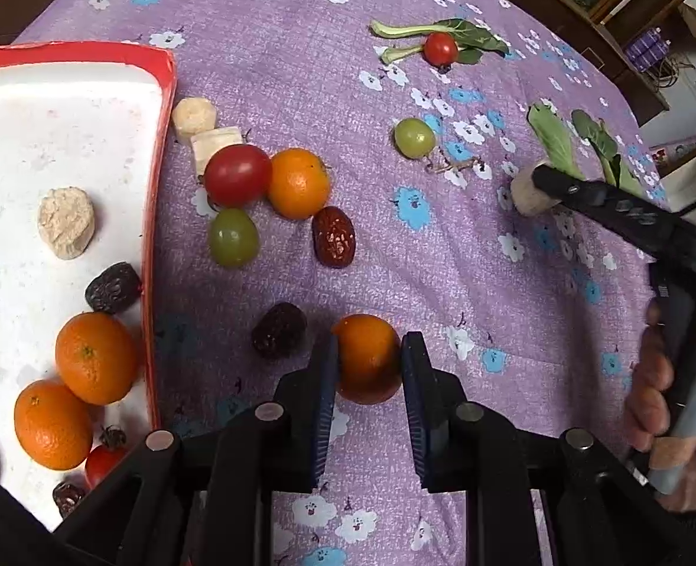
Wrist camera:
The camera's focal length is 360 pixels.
Query: I want to know how far the surface at (649, 110) is from the camera. No need to be exact.
Result: 111 cm.
Query: I want to know how far the surface at (306, 239) is from the camera. No need to be exact.
Result: 19 cm.
Query: I want to know how far the surface at (355, 58) is from the camera. No need to be exact.
Result: 25 cm.
Query: I want to know how far the surface at (563, 55) is from the camera. No need to be exact.
Result: 46 cm.
Query: I want to know how far the surface at (248, 11) is from the camera. No need to be exact.
Result: 23 cm.
Query: I want to know how far the surface at (592, 93) is from the camera. No need to be exact.
Result: 46 cm.
Query: If I'm looking through this camera, how far away is the surface at (223, 359)? No need to be exact.
Result: 16 cm.
Query: How far is the surface at (649, 110) from the surface at (248, 11)? No need to be exact.
Result: 181 cm.
